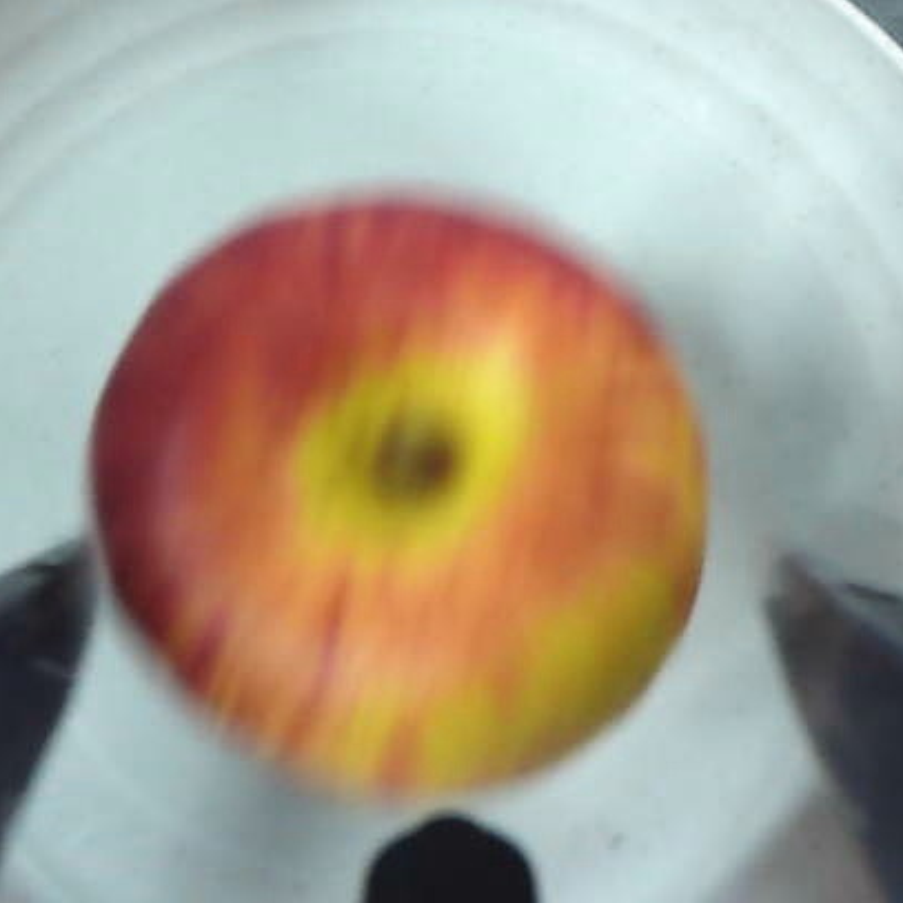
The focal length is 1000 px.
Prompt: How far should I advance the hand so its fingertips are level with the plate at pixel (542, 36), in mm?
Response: 63 millimetres from the fingertips.

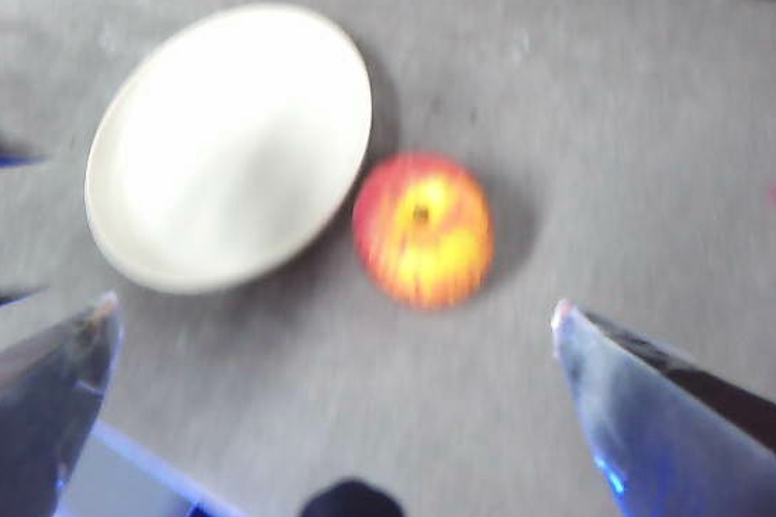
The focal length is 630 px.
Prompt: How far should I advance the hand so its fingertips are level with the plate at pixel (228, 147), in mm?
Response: 303 millimetres from the fingertips.

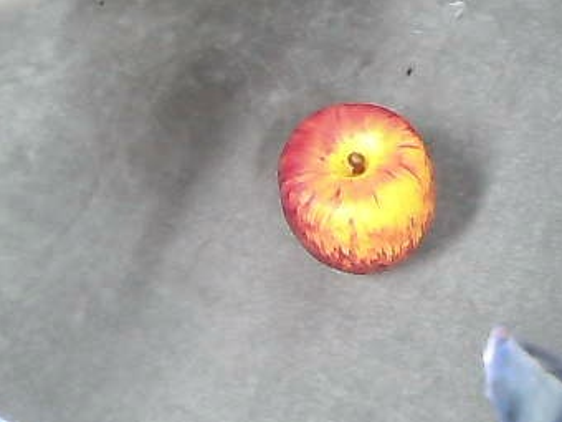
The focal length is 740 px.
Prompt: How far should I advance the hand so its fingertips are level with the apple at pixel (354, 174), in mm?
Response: 187 millimetres from the fingertips.

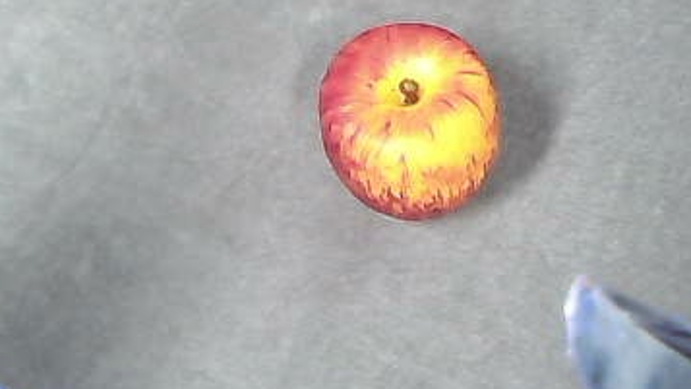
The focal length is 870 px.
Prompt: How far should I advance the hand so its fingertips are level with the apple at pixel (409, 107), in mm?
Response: 186 millimetres from the fingertips.

